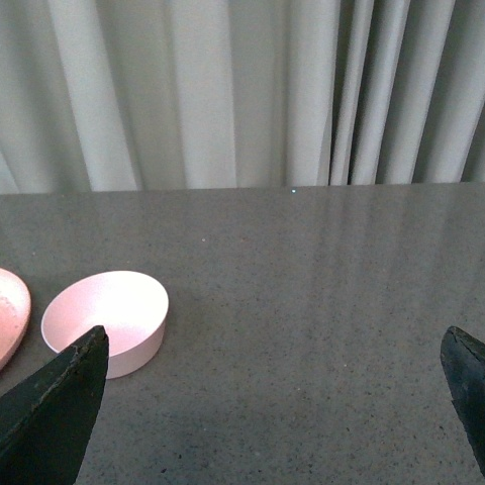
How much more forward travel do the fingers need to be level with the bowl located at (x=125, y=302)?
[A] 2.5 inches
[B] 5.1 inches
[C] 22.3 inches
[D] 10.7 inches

[D]

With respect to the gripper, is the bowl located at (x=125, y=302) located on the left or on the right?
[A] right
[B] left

[B]

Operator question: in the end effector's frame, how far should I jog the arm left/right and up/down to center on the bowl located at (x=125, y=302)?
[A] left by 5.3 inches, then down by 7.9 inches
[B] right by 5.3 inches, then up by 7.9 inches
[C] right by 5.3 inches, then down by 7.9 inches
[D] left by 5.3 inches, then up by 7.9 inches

[A]

